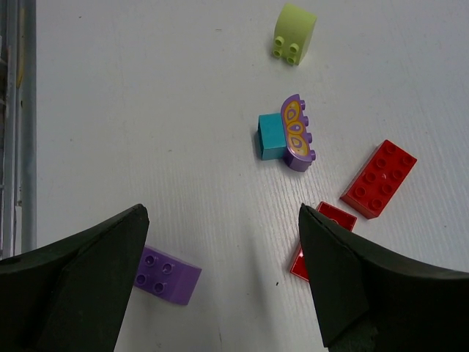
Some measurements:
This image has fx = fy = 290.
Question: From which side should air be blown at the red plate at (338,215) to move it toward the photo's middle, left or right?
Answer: Right.

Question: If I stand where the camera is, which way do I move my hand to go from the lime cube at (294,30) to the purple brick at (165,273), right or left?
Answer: Left.

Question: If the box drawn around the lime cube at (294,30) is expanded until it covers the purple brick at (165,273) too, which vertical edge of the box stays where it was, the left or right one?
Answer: Right.

